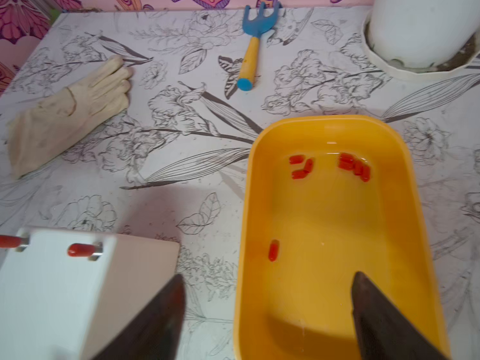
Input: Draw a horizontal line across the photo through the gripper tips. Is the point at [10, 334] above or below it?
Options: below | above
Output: below
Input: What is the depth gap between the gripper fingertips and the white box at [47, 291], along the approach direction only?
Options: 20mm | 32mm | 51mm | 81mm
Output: 51mm
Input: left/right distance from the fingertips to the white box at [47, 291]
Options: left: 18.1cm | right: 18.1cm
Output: left: 18.1cm
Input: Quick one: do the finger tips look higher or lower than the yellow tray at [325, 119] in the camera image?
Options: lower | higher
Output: lower
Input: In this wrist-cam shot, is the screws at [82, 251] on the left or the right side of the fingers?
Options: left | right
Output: left
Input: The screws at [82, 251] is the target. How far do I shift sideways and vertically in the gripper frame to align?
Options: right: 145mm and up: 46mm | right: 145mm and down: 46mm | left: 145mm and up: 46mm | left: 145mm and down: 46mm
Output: left: 145mm and down: 46mm
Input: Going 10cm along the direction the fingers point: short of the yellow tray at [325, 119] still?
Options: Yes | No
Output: Yes
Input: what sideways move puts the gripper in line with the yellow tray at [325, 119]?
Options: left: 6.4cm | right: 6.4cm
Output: right: 6.4cm
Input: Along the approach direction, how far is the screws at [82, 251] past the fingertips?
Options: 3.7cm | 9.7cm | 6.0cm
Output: 6.0cm
